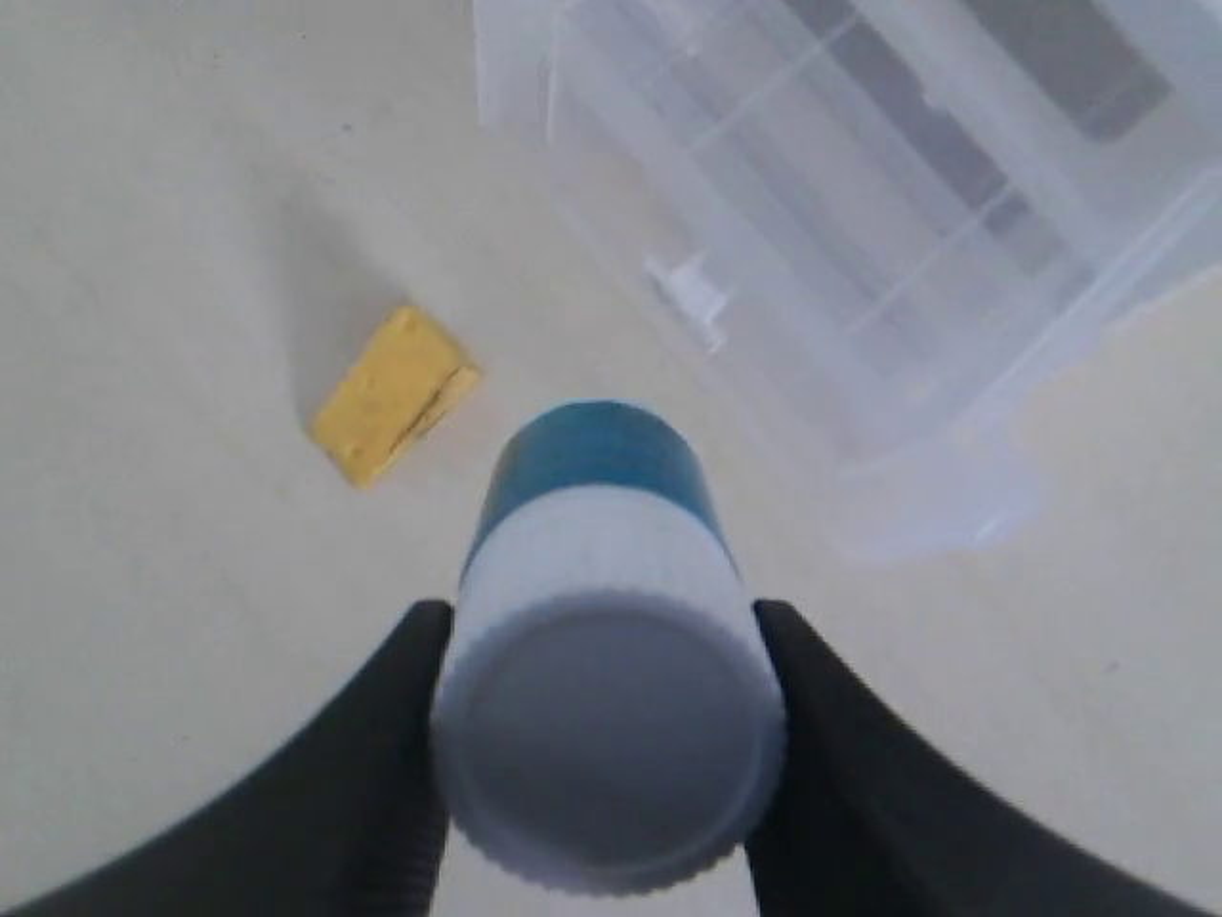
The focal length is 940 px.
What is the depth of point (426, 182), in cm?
42.8
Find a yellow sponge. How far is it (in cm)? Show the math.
Pixel: (413, 371)
Endpoints: (355, 363), (424, 432)
Span in the image = √((424 − 355)² + (432 − 363)²) = 98 px
Actual span ≈ 3.7 cm
Depth = focal length × actual span / span in the image = 940 × 3.7 / 98 = 35.5 cm
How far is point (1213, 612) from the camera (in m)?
0.44
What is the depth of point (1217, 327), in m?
0.49
